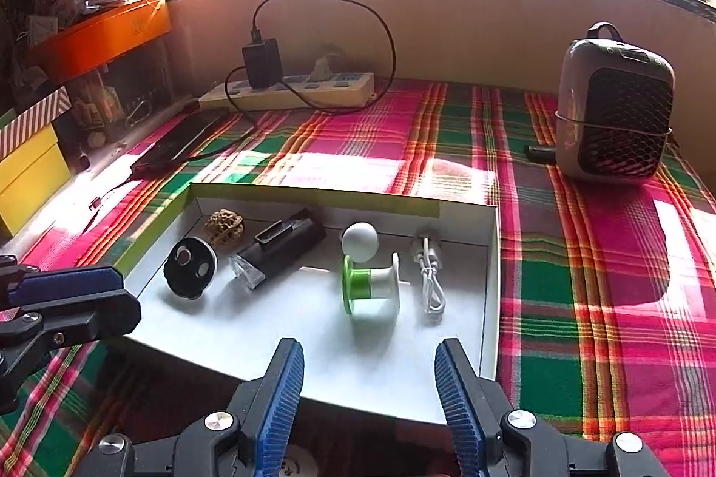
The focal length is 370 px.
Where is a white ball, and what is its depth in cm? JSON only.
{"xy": [358, 240], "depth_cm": 23.7}
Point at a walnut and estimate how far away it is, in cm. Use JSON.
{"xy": [224, 226], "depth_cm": 25.4}
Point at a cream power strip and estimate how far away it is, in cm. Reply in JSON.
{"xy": [299, 83], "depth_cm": 47.7}
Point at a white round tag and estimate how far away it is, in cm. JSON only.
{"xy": [294, 473], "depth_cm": 13.9}
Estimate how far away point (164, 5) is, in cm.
45.7
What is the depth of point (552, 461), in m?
0.062
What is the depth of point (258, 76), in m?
0.473
